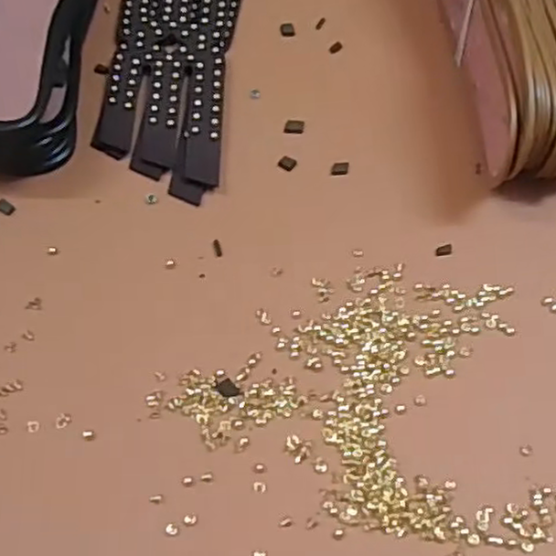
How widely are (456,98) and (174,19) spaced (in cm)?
18.3

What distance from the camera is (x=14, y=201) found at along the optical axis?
366 mm

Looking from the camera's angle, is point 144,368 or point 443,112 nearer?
point 144,368

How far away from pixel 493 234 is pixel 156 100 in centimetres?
20.6

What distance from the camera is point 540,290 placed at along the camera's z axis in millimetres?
359

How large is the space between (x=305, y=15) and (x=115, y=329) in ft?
0.835

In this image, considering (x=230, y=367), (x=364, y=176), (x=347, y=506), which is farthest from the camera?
(x=364, y=176)

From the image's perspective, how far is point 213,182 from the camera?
1.251 ft

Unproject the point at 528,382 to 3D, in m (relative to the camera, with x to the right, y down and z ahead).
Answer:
(0.122, 0.052, 0.334)

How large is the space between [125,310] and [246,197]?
0.095m

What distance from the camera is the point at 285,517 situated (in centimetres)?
29.2

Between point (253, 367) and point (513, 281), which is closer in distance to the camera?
point (253, 367)

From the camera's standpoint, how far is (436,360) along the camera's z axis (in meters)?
0.335

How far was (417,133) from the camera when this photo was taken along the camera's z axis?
41.1 cm

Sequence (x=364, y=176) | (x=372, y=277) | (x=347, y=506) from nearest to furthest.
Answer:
(x=347, y=506) → (x=372, y=277) → (x=364, y=176)

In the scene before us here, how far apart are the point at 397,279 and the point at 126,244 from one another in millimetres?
145

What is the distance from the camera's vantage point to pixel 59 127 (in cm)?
37.0

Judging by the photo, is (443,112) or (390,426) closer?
(390,426)

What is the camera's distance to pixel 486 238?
375 millimetres

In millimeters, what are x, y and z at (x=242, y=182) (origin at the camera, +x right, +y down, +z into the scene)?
(-20, -53, 384)

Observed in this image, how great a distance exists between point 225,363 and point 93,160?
147mm

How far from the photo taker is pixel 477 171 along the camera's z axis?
0.395 m

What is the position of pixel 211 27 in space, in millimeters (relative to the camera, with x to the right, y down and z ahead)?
(-42, -157, 434)
